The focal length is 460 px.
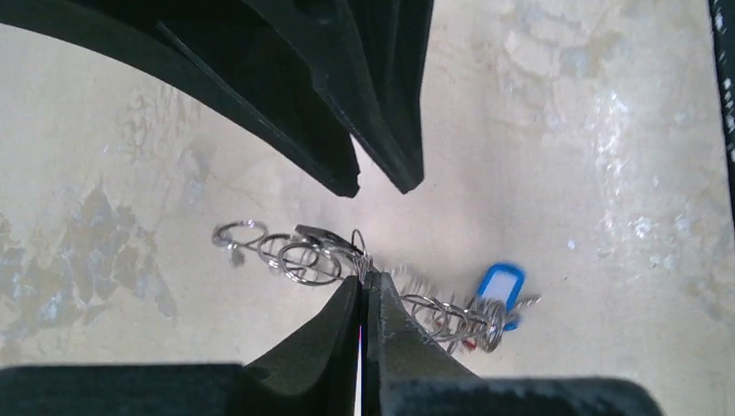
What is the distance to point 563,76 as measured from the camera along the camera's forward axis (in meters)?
0.300

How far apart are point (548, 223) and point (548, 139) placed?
55 mm

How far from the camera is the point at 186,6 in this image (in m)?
0.102

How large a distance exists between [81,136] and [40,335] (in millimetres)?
149

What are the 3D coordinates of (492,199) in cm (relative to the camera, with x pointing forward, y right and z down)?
(29.7, 8.2, -0.5)

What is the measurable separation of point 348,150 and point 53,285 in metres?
0.303

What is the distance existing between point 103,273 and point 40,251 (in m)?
0.057

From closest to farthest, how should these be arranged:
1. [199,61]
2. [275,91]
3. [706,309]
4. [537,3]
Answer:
[199,61] → [275,91] → [706,309] → [537,3]

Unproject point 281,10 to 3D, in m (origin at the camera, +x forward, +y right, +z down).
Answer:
(0.088, -0.016, -0.038)

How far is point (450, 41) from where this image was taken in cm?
31.9

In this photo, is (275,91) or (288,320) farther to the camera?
(288,320)

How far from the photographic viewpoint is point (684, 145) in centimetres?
27.9

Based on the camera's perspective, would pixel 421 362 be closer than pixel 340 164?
Yes

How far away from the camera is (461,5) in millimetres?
321

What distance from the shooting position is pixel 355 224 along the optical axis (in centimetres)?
31.2

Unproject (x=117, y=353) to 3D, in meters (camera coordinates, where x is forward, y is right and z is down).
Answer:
(0.330, -0.174, 0.101)

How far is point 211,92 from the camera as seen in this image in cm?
11.7

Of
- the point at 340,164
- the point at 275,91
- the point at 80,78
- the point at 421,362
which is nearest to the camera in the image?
the point at 421,362

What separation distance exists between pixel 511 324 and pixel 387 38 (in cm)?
22.0

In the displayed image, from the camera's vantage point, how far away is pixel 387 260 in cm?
30.4

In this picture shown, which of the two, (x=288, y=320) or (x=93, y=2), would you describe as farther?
(x=288, y=320)

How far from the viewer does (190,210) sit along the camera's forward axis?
336mm

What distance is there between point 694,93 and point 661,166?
5.4 centimetres
